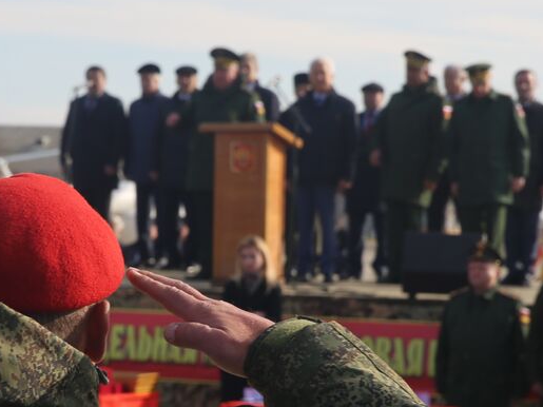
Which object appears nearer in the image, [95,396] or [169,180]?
[95,396]

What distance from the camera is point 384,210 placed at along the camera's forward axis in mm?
12579

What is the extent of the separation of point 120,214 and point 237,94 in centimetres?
2144

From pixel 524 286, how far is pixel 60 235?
32.9 feet

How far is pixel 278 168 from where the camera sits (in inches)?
446

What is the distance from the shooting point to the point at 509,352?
908cm

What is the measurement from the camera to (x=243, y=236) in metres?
11.1

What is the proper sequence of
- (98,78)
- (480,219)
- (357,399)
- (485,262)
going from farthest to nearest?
(98,78) → (480,219) → (485,262) → (357,399)

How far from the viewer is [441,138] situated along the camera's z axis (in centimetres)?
1166

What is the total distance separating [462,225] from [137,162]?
3470 mm

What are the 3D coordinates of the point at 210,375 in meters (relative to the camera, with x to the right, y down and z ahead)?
(-0.45, 1.26, 10.35)

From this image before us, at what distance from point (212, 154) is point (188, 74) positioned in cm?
179

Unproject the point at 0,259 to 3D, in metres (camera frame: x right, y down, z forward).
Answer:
(-0.33, 0.07, 1.69)

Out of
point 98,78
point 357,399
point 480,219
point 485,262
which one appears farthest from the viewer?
point 98,78

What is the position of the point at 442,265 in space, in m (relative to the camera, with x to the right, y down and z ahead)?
(1.22, 0.44, 10.28)

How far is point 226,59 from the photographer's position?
12.4 metres

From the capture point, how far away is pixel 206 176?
1221cm

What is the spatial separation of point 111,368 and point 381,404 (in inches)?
367

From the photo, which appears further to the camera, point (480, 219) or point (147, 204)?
point (147, 204)

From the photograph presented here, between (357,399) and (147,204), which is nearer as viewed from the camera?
(357,399)

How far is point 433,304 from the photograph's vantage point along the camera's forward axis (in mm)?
10002

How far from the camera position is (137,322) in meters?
10.7

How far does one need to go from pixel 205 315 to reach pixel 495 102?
966cm
